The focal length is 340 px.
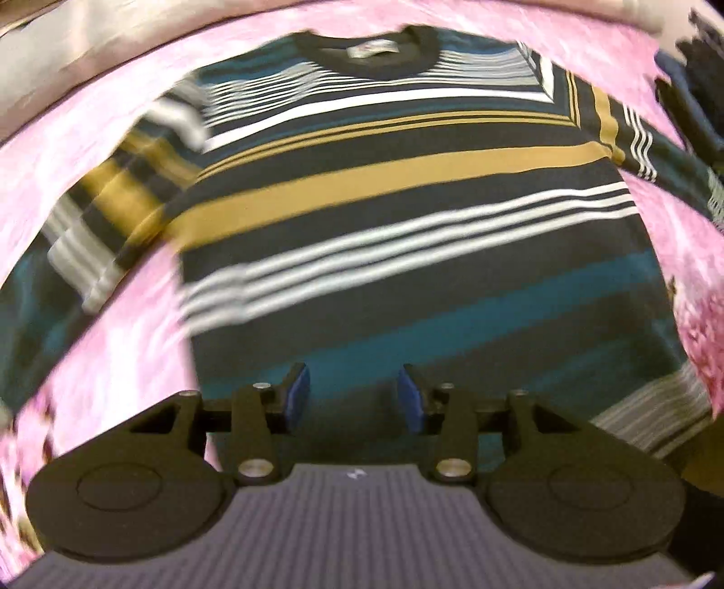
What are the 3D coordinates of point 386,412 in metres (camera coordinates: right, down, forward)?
(0.017, 0.071, 0.194)

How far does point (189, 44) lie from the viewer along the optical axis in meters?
0.31

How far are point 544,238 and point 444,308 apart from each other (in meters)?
0.10

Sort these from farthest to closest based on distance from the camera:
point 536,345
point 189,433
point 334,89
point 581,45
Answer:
point 581,45, point 334,89, point 536,345, point 189,433

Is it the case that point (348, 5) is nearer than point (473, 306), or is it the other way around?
point (473, 306)

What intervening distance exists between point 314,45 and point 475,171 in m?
0.23

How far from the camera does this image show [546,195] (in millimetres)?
242

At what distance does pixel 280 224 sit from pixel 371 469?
19.7 centimetres

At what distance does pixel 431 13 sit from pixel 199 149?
376mm

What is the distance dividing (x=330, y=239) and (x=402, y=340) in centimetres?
8.3

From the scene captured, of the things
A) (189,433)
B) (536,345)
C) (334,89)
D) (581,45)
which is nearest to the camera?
(189,433)

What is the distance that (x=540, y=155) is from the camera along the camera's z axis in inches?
10.06

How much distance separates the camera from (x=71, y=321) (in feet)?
0.69

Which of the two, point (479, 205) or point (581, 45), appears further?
point (581, 45)

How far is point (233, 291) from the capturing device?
0.721ft

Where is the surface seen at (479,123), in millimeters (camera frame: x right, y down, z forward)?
(110, -154, 262)

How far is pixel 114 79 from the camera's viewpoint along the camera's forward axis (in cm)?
29.4

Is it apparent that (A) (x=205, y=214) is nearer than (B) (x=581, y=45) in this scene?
Yes

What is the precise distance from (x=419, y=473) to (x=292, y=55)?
0.37m

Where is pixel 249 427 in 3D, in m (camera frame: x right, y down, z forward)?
(-0.027, 0.033, 0.077)

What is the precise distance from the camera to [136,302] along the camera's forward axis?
226 mm

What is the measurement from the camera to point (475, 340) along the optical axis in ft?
0.69

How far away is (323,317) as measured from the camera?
8.41 inches
